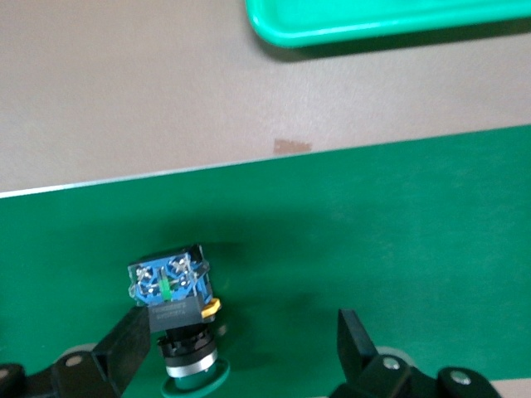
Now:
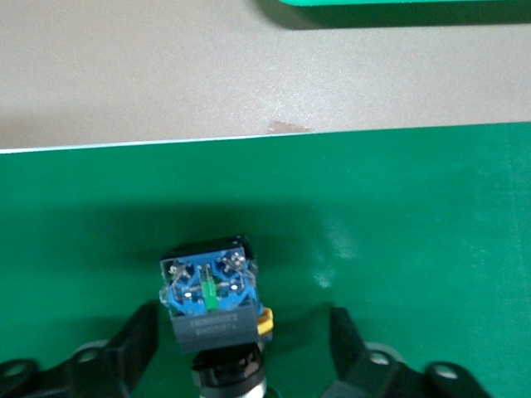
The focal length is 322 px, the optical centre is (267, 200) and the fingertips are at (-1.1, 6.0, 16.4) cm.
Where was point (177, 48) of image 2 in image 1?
[195, 87]
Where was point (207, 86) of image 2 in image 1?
[222, 115]
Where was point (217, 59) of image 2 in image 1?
[229, 92]
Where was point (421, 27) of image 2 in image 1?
[403, 50]
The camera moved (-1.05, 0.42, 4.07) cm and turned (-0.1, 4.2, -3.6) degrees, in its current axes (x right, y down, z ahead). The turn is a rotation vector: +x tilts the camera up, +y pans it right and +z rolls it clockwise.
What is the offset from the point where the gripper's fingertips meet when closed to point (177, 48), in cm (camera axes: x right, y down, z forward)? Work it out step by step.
In image 1: (195, 87)
Lens distortion: small
With the camera's turn undone = (195, 87) rotated by (0.1, -4.2, 3.6) degrees = (177, 79)
Parallax in y = 79 - 48 = 31 px
Pixels from centre = 79 - 200 = -121 px
Depth = (focal length · move down - pixels from centre · move ahead) / parallax = (322 · 0.42 - (-121) · 4.07) / 31 = (135.24 - (-492.47)) / 31 = 627.71 / 31 = 20.2 cm
Right of the camera = (x - centre x) · depth / focal length = (177 - 267) · 20.2 / 322 = -5.6 cm
Down from the camera = (y - centre y) · depth / focal length = (48 - 200) · 20.2 / 322 = -9.5 cm
From the fingertips = (right, down, depth) - fingertips = (-5.6, -9.5, 20.2) - (-1.1, 6.0, 16.4) = (-4.5, -15.5, 3.8) cm
Between the fingers? no
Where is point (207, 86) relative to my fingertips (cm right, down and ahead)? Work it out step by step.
In image 1: (222, 115)
Lens distortion: small
With the camera's turn undone = (222, 115) rotated by (0.1, -4.2, 3.6) degrees = (203, 110)
Parallax in y = 110 - 86 = 24 px
Pixels from centre = 110 - 200 = -90 px
Depth = (focal length · move down - pixels from centre · move ahead) / parallax = (322 · 0.42 - (-90) · 4.07) / 24 = (135.24 - (-366.3)) / 24 = 501.54 / 24 = 20.9 cm
Right of the camera = (x - centre x) · depth / focal length = (207 - 267) · 20.9 / 322 = -3.9 cm
Down from the camera = (y - centre y) · depth / focal length = (86 - 200) · 20.9 / 322 = -7.4 cm
From the fingertips = (right, down, depth) - fingertips = (-3.9, -7.4, 20.9) - (-1.1, 6.0, 16.4) = (-2.8, -13.4, 4.5) cm
Between the fingers? no
